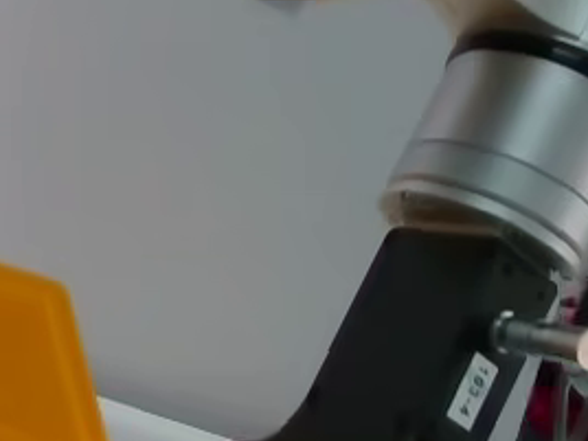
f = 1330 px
- the spot at x=332, y=115 distance from lens (mm): 797
- the spot at x=332, y=115 to the spot at x=523, y=275 straight line (mm): 462
- the spot at x=523, y=275 distance to camera (mm): 342
- depth of the spot at x=211, y=117 (mm): 804
- the spot at x=108, y=262 z-depth (mm): 820
- sensor-to-spot at x=257, y=161 distance (mm): 804
